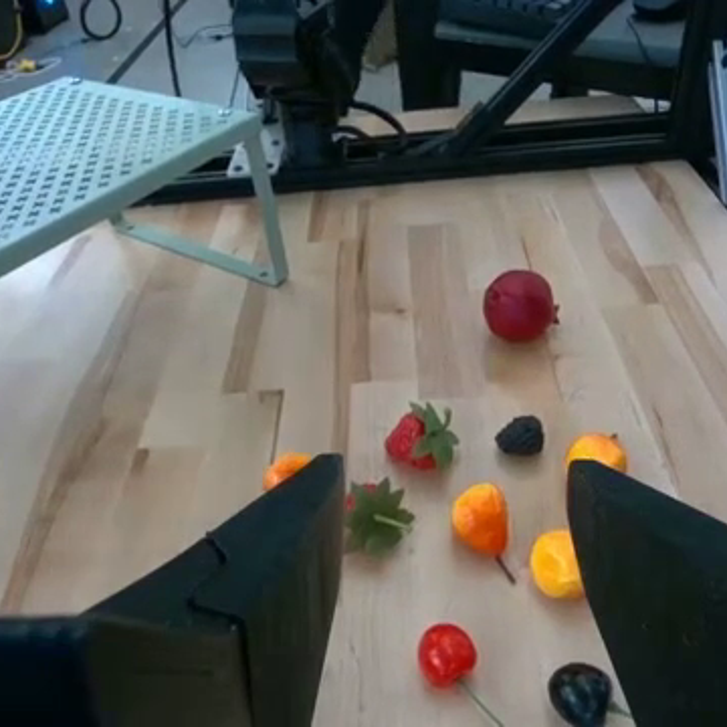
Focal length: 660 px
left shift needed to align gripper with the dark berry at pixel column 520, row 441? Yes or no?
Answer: no
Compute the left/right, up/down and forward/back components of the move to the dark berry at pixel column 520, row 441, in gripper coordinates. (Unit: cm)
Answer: right 5.7, down 10.6 and forward 23.2
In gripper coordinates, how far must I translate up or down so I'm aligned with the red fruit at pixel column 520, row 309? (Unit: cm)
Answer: down 5.3
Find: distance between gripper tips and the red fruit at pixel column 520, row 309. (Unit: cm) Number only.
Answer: 32.6
